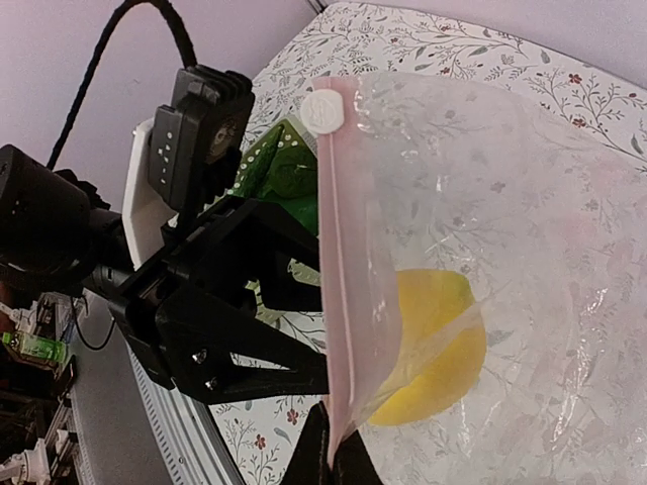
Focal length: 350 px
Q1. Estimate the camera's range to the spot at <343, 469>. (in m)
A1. 0.061 m or so.

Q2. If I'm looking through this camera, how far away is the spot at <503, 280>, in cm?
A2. 30.3 cm from the camera.

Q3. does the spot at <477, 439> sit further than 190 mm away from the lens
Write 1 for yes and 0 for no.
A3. 1

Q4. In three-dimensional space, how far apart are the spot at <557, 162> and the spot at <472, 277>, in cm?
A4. They're about 16.1 cm apart.

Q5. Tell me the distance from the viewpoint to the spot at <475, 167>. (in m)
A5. Approximately 0.352 m.

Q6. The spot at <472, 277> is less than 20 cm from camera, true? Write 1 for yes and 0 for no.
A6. 0

